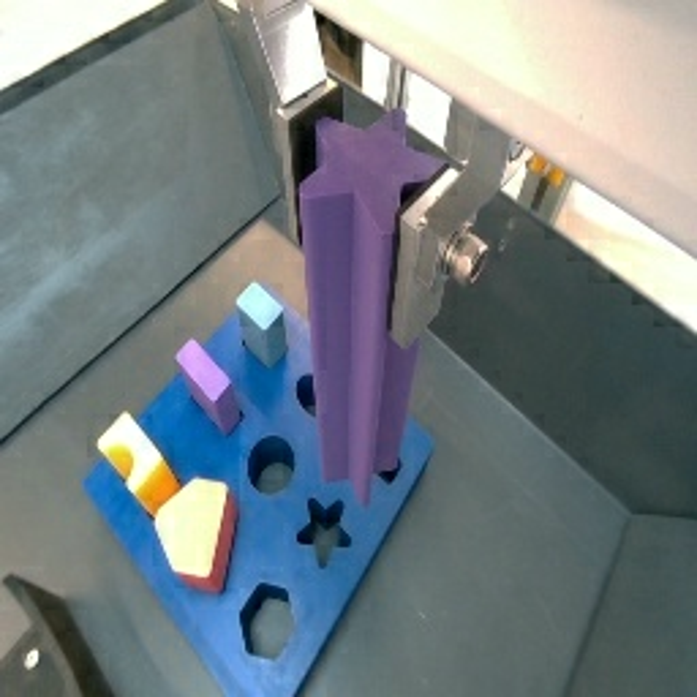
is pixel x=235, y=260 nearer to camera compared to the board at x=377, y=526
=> No
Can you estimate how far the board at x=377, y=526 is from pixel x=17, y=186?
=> Around 44.9 cm
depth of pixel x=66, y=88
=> Around 46.2 cm
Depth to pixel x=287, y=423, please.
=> Around 40.2 cm
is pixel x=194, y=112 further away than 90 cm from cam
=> No
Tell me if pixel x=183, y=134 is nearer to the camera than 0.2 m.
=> No
